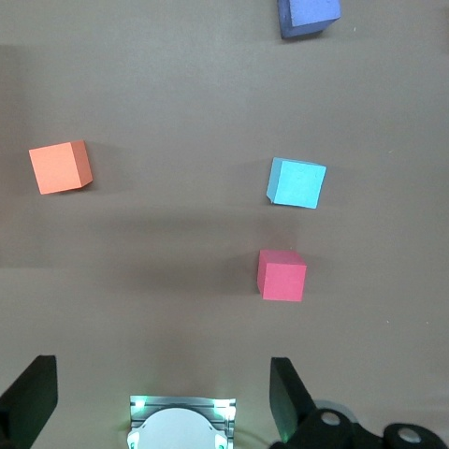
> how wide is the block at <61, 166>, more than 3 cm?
Yep.
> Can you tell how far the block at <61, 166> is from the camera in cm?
I'd say 49.1 cm.
